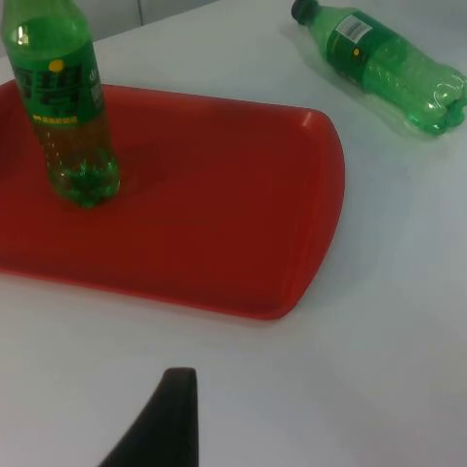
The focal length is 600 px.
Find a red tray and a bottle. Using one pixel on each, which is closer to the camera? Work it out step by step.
Red tray: pixel (221, 222), depth ≈ 52.6 cm
Bottle: pixel (46, 33), depth ≈ 42.3 cm
Depths: 42.3 < 52.6
Closer to the camera: bottle
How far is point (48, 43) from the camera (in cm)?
42.4
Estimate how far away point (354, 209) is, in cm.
53.5
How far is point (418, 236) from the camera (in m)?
0.512
